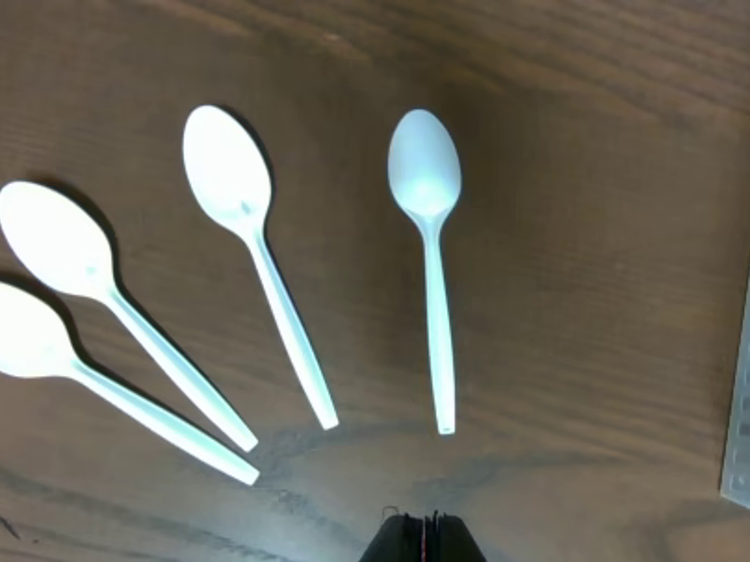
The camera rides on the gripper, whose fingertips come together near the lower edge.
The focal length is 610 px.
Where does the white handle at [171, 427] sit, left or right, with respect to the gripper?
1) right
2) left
2
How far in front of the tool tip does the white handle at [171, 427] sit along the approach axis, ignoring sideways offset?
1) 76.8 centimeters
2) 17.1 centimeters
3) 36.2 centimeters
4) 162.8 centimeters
2
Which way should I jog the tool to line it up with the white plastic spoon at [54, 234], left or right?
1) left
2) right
1
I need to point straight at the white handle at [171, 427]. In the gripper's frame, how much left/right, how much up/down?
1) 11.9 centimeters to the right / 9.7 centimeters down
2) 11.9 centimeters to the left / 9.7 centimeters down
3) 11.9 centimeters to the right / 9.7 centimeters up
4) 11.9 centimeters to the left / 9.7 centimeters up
2
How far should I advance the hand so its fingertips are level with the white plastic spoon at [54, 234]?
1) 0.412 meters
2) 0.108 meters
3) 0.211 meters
3
